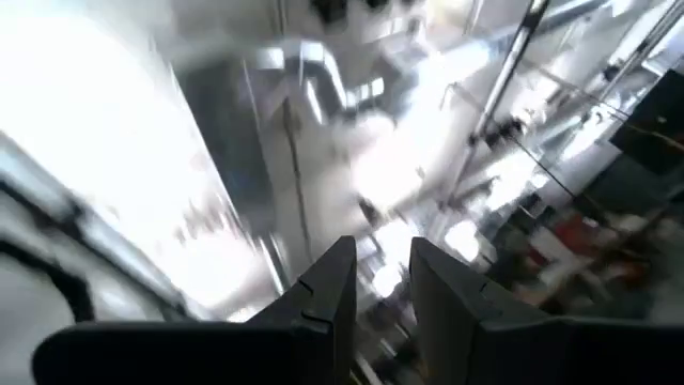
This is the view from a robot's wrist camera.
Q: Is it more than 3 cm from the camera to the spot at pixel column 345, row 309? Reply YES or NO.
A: YES
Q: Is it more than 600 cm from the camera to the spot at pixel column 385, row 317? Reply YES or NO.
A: NO
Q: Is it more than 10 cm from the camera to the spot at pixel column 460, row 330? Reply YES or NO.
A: NO
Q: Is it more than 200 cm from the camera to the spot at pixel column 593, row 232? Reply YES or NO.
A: YES
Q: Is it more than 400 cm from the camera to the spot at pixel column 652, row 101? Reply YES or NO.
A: NO
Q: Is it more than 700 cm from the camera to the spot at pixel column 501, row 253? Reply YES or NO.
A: NO
